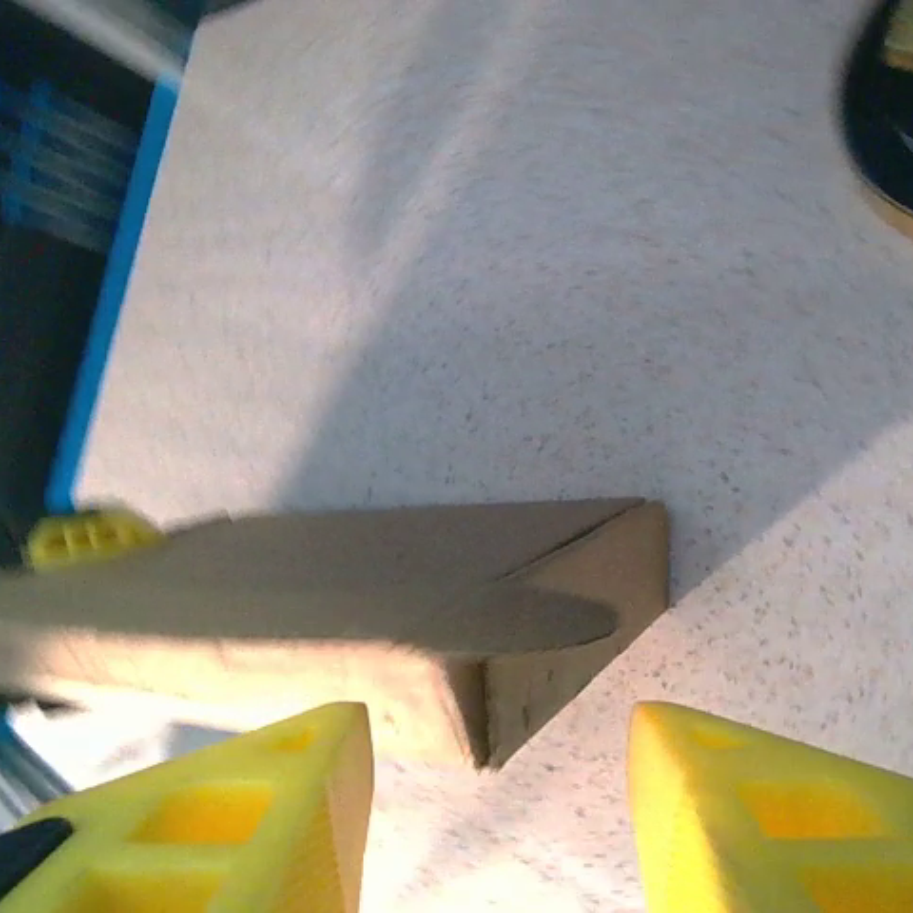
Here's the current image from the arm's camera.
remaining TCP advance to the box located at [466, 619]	3.3 inches.
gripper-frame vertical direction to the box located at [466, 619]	Down.
